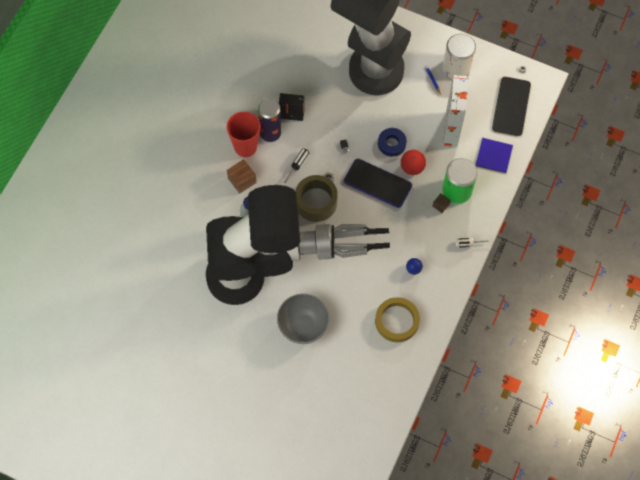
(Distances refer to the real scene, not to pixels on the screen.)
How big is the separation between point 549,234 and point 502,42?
28.34 inches

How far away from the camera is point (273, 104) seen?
9.679 ft

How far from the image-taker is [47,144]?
10.024 ft

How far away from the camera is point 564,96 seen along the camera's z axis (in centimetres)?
413.1

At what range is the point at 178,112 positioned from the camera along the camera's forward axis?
10.143 ft

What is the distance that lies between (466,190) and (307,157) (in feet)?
1.322

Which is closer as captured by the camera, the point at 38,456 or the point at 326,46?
the point at 38,456

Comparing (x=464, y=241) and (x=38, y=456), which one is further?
(x=464, y=241)

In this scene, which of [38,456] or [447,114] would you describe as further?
[447,114]

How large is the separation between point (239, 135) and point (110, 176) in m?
0.332

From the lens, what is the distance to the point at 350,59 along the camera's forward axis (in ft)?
10.221

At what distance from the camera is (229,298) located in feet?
9.403

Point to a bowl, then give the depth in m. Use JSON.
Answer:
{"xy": [303, 318], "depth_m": 2.881}

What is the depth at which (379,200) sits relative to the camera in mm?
3002

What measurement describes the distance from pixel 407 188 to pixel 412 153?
87 mm

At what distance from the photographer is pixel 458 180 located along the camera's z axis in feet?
9.522

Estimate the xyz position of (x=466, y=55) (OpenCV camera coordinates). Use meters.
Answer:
(0.361, -0.454, 3.033)

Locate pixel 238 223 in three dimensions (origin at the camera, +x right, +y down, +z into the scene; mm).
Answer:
(-177, -36, 2669)
